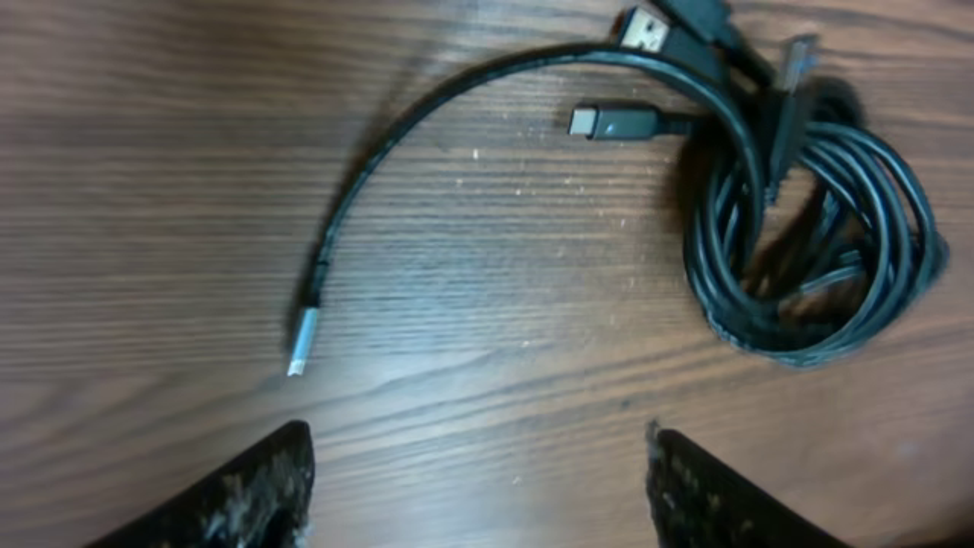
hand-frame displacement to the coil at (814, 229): right: 12.6 cm; up: 0.5 cm; forward: 10.6 cm
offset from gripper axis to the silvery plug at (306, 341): left: 6.3 cm; down: 2.6 cm
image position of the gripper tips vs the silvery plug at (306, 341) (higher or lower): lower
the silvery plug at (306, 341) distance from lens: 17.4 cm
